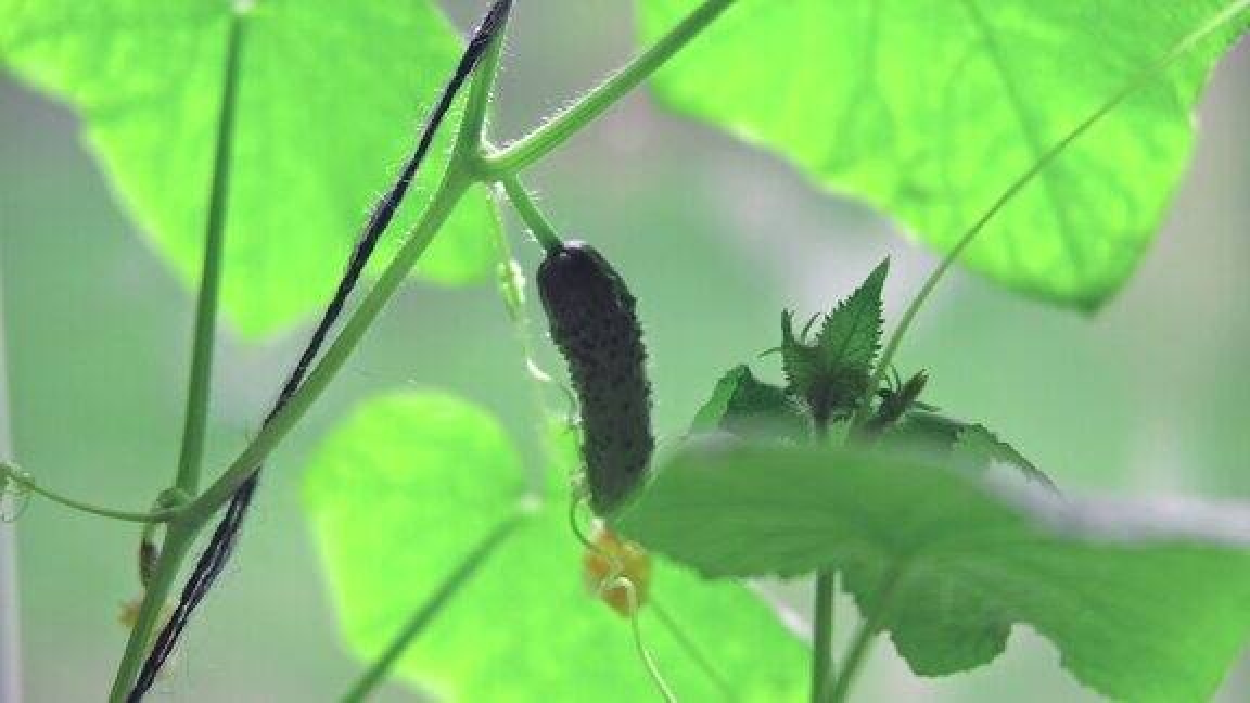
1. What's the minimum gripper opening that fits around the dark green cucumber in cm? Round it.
My estimate is 2 cm.
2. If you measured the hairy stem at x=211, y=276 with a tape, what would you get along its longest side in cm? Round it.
Probably 12 cm.
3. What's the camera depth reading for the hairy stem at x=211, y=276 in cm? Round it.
66 cm or so.
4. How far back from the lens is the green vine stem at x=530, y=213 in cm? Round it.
61 cm or so.
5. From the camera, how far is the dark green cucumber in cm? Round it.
59 cm or so.
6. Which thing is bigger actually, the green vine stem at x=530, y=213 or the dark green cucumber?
The dark green cucumber is the larger one.
